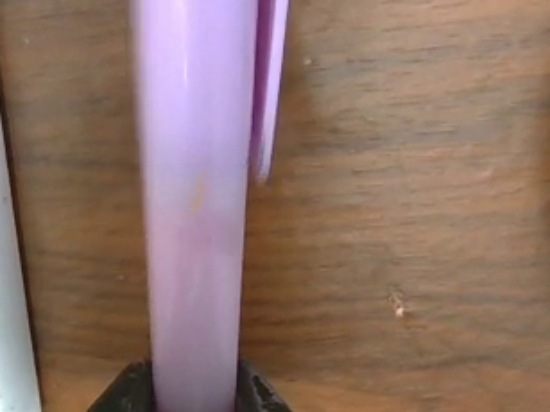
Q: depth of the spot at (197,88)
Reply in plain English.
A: Around 8.9 cm.
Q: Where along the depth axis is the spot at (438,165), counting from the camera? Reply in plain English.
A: 13.5 cm.
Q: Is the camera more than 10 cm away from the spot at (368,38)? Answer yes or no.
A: Yes
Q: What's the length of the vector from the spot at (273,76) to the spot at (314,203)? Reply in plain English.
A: They're about 3.8 cm apart.
